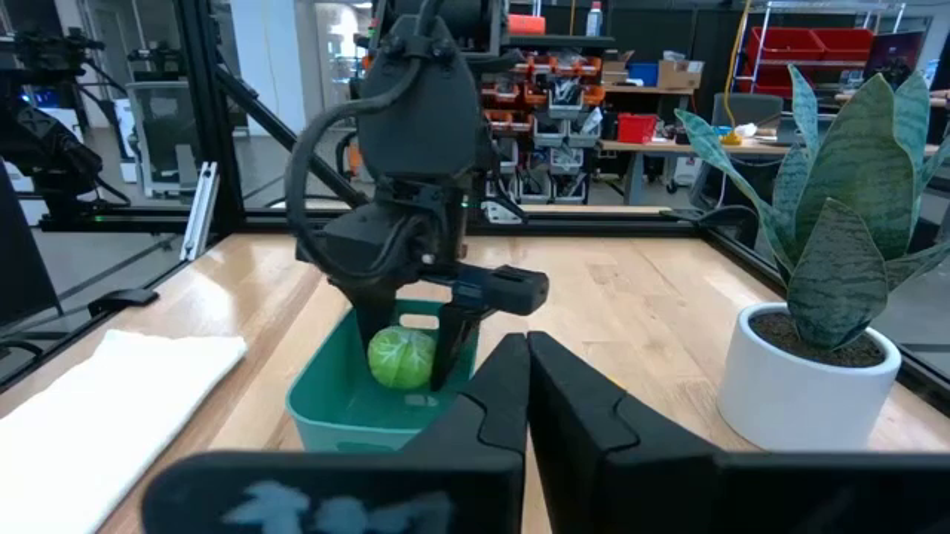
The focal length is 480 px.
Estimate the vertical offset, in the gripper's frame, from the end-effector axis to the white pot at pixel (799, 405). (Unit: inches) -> Down 5.3 inches
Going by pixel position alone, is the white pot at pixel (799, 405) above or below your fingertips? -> Below
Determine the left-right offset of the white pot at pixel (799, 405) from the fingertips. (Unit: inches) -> Right 7.5 inches
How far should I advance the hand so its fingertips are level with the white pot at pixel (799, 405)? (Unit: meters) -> About 0.159 meters
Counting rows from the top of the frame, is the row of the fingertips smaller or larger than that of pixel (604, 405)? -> Smaller
